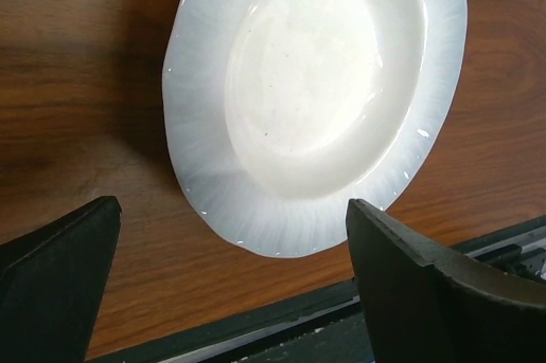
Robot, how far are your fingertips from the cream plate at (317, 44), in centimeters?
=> ~10.5cm
